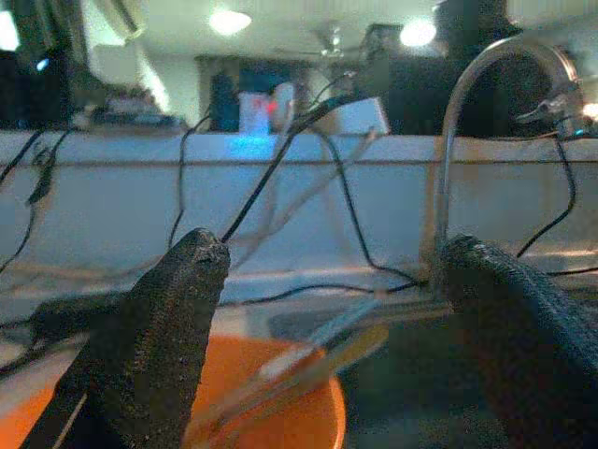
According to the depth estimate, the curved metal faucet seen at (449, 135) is 507 mm from the camera.
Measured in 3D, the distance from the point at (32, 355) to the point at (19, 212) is 178 mm.
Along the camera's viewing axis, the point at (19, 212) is 452 mm out.
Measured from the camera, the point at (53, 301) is 461 mm away.
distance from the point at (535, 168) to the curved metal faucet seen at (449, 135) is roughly 196 mm
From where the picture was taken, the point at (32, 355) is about 377 mm away.
